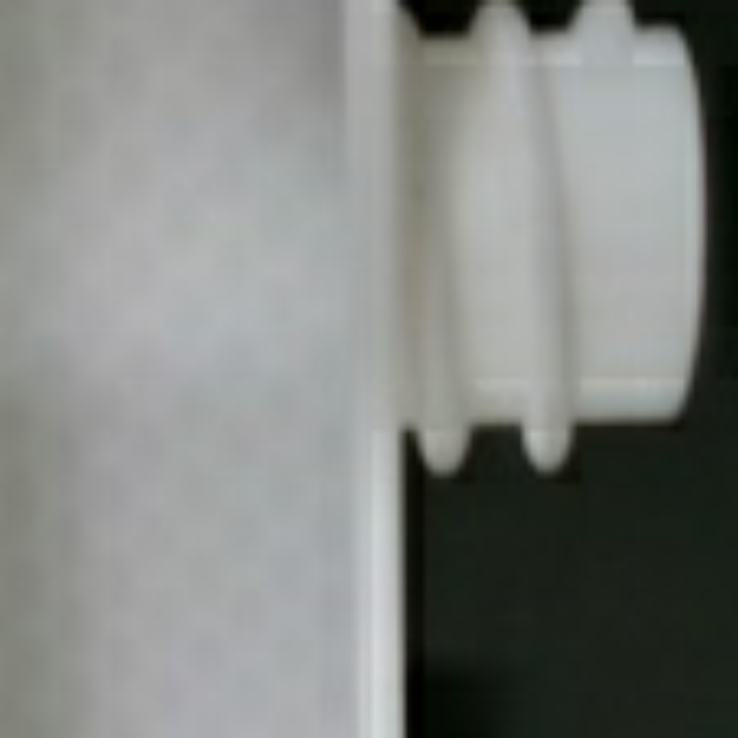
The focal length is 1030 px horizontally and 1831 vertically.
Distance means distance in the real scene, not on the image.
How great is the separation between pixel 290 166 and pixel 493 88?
0.138 feet

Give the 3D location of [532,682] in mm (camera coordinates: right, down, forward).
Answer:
(22, 24, 140)

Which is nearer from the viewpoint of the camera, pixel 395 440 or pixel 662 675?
pixel 395 440

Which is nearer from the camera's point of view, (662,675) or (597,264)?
(597,264)

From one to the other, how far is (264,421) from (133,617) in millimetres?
24

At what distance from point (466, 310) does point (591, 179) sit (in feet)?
0.040

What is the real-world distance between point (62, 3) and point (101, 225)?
0.015 metres

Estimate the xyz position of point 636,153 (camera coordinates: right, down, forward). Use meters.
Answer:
(0.023, -0.010, 0.088)

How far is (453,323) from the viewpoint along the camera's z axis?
89 mm

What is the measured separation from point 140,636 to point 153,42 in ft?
0.149

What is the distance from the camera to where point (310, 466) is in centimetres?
13.3

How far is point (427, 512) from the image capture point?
135 mm

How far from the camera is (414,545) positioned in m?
0.136

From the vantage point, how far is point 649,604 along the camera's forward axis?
0.451ft

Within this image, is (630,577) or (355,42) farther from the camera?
(630,577)

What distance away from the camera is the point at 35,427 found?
13.2 cm

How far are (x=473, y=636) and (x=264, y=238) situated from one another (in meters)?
0.042

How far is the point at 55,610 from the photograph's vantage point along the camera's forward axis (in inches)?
5.42

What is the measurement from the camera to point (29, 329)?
5.10 inches

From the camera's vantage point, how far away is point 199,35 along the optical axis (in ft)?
0.399

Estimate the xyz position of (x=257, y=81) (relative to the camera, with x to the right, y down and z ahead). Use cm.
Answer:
(-1.3, -1.9, 12.3)
